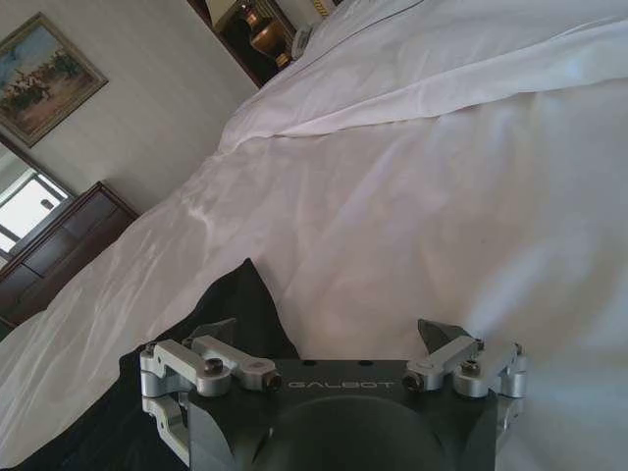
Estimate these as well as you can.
Range to the point at (402, 29)? A rough figure will do.

50 centimeters

I want to know how far the point at (25, 107) is from the black cloth at (237, 302). A rough figure will do.

341 centimeters

How far does the point at (72, 207) lie from the point of view of this shot? A rough figure will do.

270 centimeters

Could you estimate how far the point at (547, 392) is from the camera? A rough figure will do.

16 centimeters

What's the z-distance of the black cloth at (237, 302) from the camera? A rough figure will do.

37 centimeters

Does the camera see the point at (140, 47) at a greater distance than the point at (507, 89)? Write 1 for yes and 0 for no.

1

From the camera, how far is the point at (25, 107)? A rough figure will do.

287 centimeters

Estimate depth: the point at (328, 237). A rough figure will do.

35 centimeters

